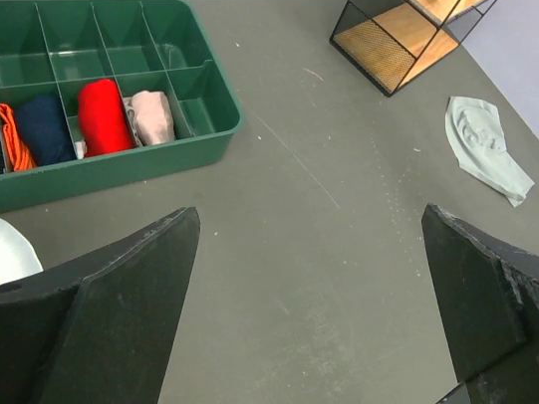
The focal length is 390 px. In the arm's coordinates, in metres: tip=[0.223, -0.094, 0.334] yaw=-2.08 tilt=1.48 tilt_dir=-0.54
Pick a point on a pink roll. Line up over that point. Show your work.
Pink roll: at (153, 115)
Spot straight below the gripper: (209, 352)
Error right in the picture ≈ -0.109 m
Error up in the picture ≈ 0.246 m
Picture right, in the arm's axes = (cos(yaw), sin(yaw)) = (cos(-2.08), sin(-2.08)) = (-0.487, -0.873)
Picture up, in the arm's axes = (-sin(yaw), cos(yaw)) = (0.873, -0.487)
Move = error right × picture right + error up × picture up = -0.109 × (-0.487, -0.873) + 0.246 × (0.873, -0.487) = (0.268, -0.025) m
Goal = tip + move = (0.223, -0.094) + (0.268, -0.025) = (0.491, -0.119) m
Distance to move = √(0.268² + (-0.025)²) = 0.269 m
Lined up before the move (within 0.02 m)? 0.269 ≥ 0.02, so no
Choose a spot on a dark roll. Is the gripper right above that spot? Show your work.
Dark roll: at (44, 125)
Spot straight below the gripper: (209, 352)
Error right in the picture ≈ -0.204 m
Error up in the picture ≈ 0.187 m
Picture right, in the arm's axes = (cos(yaw), sin(yaw)) = (cos(-2.08), sin(-2.08)) = (-0.487, -0.873)
Picture up, in the arm's axes = (-sin(yaw), cos(yaw)) = (0.873, -0.487)
Move = error right × picture right + error up × picture up = -0.204 × (-0.487, -0.873) + 0.187 × (0.873, -0.487) = (0.263, 0.087) m
Goal = tip + move = (0.223, -0.094) + (0.263, 0.087) = (0.486, -0.007) m
Distance to move = √(0.263² + 0.087²) = 0.277 m
Lined up (within 0.02 m)? 0.277 ≥ 0.02, so no
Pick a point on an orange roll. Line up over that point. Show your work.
Orange roll: at (12, 135)
Spot straight below the gripper: (209, 352)
Error right in the picture ≈ -0.230 m
Error up in the picture ≈ 0.174 m
Picture right, in the arm's axes = (cos(yaw), sin(yaw)) = (cos(-2.08), sin(-2.08)) = (-0.487, -0.873)
Picture up, in the arm's axes = (-sin(yaw), cos(yaw)) = (0.873, -0.487)
Move = error right × picture right + error up × picture up = -0.230 × (-0.487, -0.873) + 0.174 × (0.873, -0.487) = (0.264, 0.116) m
Goal = tip + move = (0.223, -0.094) + (0.264, 0.116) = (0.487, 0.022) m
Distance to move = √(0.264² + 0.116²) = 0.288 m
Lined up before the move (within 0.02 m)? 0.288 ≥ 0.02, so no
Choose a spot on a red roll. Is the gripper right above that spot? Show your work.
Red roll: at (104, 115)
Spot straight below the gripper: (209, 352)
Error right in the picture ≈ -0.154 m
Error up in the picture ≈ 0.213 m
Picture right, in the arm's axes = (cos(yaw), sin(yaw)) = (cos(-2.08), sin(-2.08)) = (-0.487, -0.873)
Picture up, in the arm's axes = (-sin(yaw), cos(yaw)) = (0.873, -0.487)
Move = error right × picture right + error up × picture up = -0.154 × (-0.487, -0.873) + 0.213 × (0.873, -0.487) = (0.261, 0.031) m
Goal = tip + move = (0.223, -0.094) + (0.261, 0.031) = (0.484, -0.063) m
Distance to move = √(0.261² + 0.031²) = 0.263 m
Lined up (within 0.02 m)? 0.263 ≥ 0.02, so no
